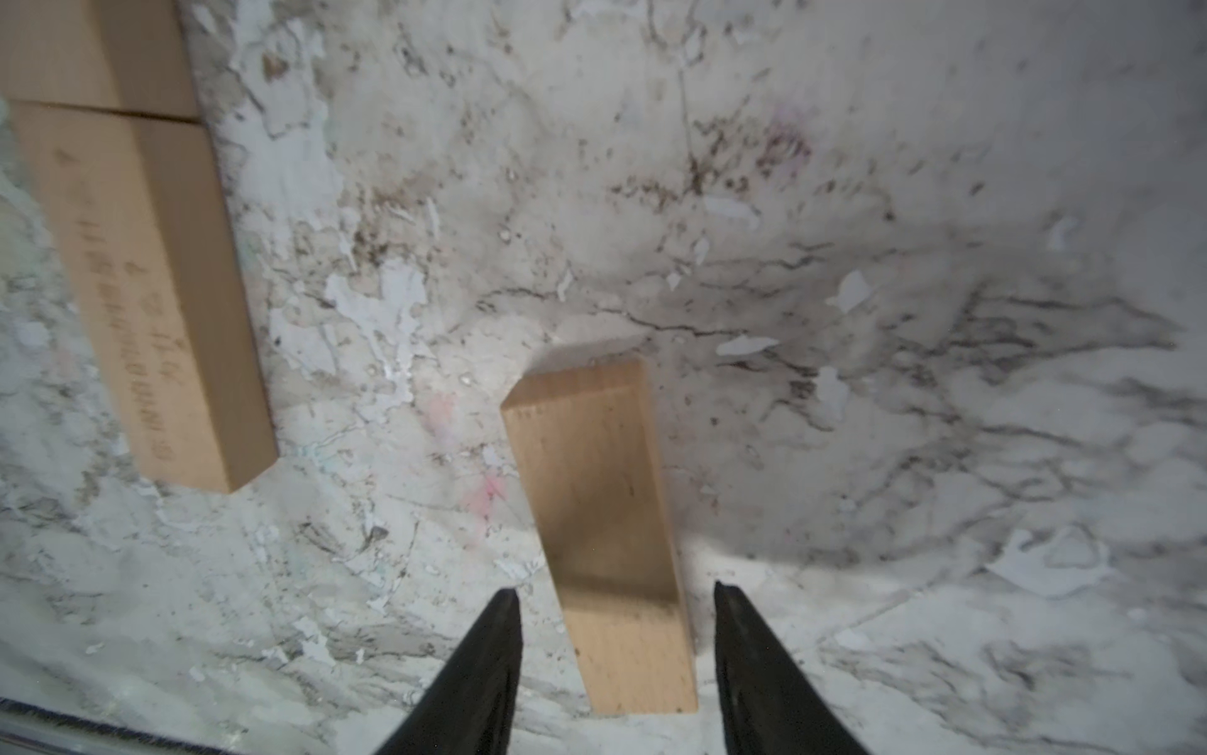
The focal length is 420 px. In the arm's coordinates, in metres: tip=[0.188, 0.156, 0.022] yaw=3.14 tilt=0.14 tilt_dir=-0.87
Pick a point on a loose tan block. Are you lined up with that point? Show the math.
Loose tan block: at (601, 497)
Spot straight below the gripper: (611, 597)
Error right in the image ≈ -0.002 m
Error up in the image ≈ 0.026 m
Image right, in the arm's axes = (cos(yaw), sin(yaw)) = (cos(3.14), sin(3.14)) = (-1.000, 0.002)
Image up, in the arm's axes = (-sin(yaw), cos(yaw)) = (-0.002, -1.000)
Move = error right × image right + error up × image up = -0.002 × (-1.000, 0.002) + 0.026 × (-0.002, -1.000) = (0.002, -0.026) m
Target = tip + move = (0.188, 0.156) + (0.002, -0.026) = (0.190, 0.130) m
Distance to move = √(0.002² + (-0.026)²) = 0.026 m
Lined up (within 0.02 m)? 0.026 ≥ 0.02, so no
